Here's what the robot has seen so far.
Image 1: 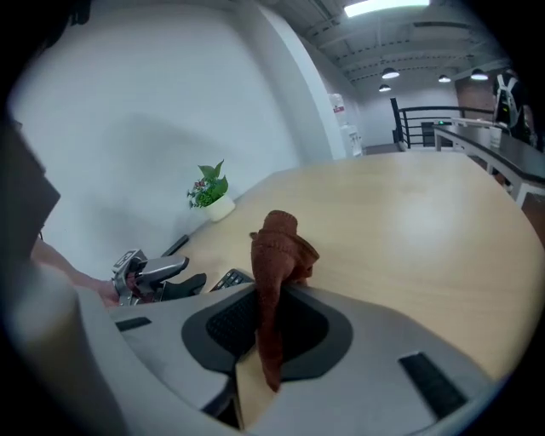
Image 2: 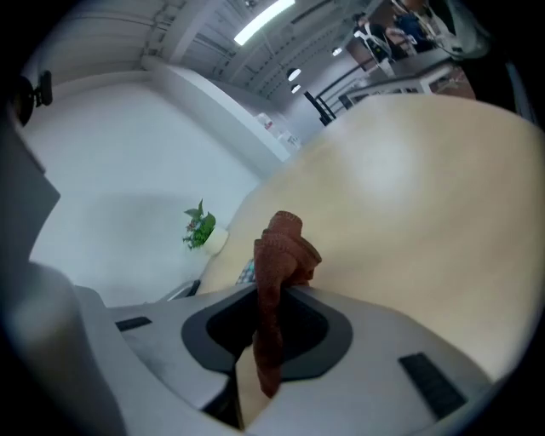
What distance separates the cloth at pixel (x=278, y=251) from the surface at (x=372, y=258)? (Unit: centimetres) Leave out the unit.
9.6
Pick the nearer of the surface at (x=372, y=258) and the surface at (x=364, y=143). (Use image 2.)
surface at (x=372, y=258)
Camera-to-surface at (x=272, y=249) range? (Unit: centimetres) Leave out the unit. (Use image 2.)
10.0
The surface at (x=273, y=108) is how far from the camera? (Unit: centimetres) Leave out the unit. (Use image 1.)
84.7
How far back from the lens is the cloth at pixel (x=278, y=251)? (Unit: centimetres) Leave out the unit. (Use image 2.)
10.0
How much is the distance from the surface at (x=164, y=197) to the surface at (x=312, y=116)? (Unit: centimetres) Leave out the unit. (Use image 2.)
526.7
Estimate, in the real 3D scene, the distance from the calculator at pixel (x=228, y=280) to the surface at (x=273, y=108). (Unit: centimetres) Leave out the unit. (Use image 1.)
116.7
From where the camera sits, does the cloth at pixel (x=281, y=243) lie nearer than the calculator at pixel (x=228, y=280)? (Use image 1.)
Yes
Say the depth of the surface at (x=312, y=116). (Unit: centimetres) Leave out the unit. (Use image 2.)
388.0
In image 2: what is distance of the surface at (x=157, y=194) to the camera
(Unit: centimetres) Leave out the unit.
54.1
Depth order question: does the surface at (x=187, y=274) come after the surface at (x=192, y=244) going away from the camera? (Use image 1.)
No
